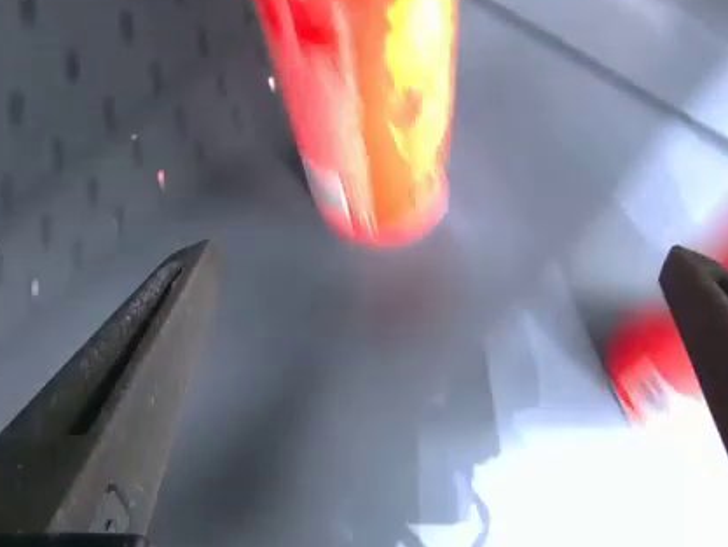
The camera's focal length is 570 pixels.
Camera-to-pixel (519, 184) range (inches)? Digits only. 11.4
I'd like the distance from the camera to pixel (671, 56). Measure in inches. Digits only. 12.7
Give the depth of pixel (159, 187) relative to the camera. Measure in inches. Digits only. 11.4
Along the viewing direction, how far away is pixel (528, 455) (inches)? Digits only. 9.1
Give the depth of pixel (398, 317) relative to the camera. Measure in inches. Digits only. 10.3
